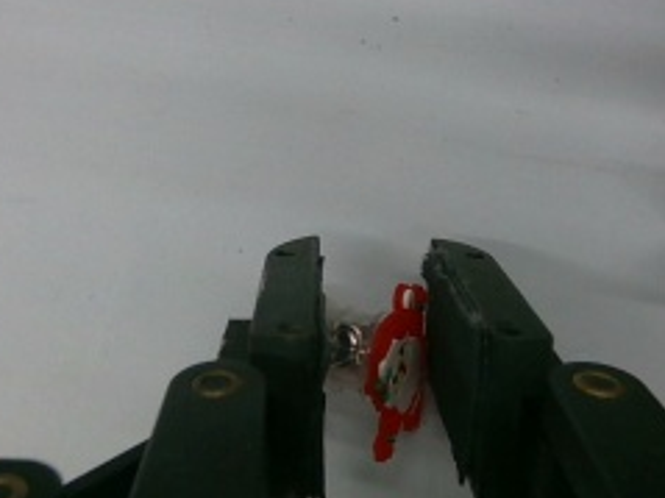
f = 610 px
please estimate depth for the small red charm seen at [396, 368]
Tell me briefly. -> I'd say 0.086 meters.
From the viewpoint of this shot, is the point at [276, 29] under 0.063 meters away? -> no
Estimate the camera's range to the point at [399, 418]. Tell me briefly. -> That's 0.088 meters.
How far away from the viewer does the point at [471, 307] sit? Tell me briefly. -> It's 0.077 meters away.
